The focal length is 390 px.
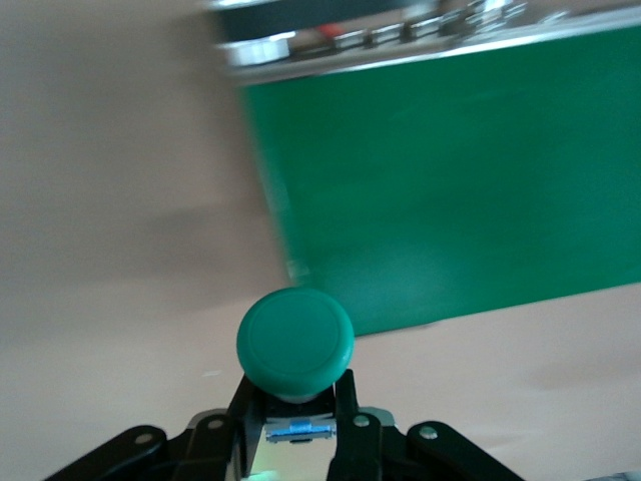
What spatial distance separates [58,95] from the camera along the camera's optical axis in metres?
0.195

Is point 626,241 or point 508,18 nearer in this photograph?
point 508,18

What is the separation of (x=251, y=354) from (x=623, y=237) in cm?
20.7

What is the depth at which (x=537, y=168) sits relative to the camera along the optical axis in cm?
17.5

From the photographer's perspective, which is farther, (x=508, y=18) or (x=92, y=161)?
(x=92, y=161)

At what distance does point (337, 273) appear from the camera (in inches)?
7.91

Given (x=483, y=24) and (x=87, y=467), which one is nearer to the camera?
(x=87, y=467)

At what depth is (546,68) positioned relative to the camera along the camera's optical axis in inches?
5.85

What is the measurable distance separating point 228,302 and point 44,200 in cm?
13.5

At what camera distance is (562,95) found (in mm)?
156

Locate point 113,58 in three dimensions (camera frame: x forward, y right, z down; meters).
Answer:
(0.188, -0.103, -0.091)

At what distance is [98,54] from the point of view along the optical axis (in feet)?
0.610

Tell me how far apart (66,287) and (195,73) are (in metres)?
0.177

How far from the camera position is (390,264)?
0.657 ft

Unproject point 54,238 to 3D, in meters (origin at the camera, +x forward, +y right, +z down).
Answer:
(0.243, -0.170, -0.004)

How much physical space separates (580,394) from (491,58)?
474 mm

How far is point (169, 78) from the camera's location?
19.7 cm
